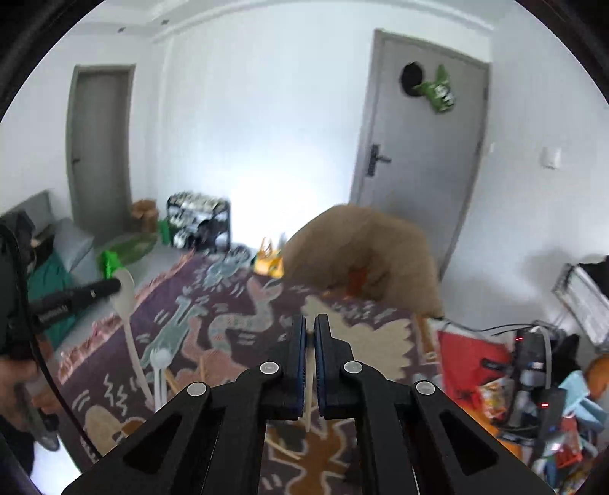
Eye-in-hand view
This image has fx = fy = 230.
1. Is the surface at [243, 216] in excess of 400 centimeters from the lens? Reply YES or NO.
NO
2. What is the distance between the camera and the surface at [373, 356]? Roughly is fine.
41 centimeters
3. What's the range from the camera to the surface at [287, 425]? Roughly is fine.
28 centimeters
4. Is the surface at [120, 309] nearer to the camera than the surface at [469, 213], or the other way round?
The surface at [120, 309]
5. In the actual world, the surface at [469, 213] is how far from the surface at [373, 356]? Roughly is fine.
140 centimeters
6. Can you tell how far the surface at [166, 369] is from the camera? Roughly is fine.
31 centimeters
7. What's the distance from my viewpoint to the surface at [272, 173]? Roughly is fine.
166 centimeters
